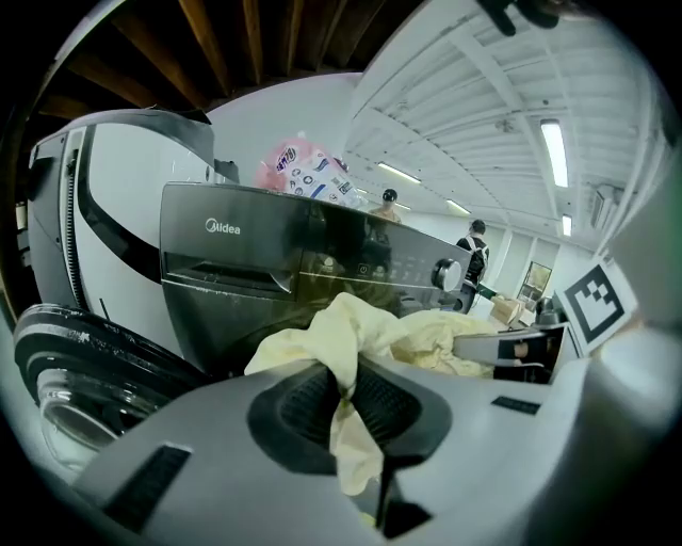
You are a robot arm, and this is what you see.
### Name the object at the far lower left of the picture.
It is the round, open door of a washing machine, with a dark rim and clear glass.

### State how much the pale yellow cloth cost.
Can't tell from the photo.

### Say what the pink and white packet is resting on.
The Midea washing machine.

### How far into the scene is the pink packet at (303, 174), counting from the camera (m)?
Maybe 0.325 m.

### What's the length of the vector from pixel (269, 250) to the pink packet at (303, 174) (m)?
Best guess: 0.245 m.

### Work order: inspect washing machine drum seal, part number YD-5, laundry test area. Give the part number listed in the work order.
YD-5

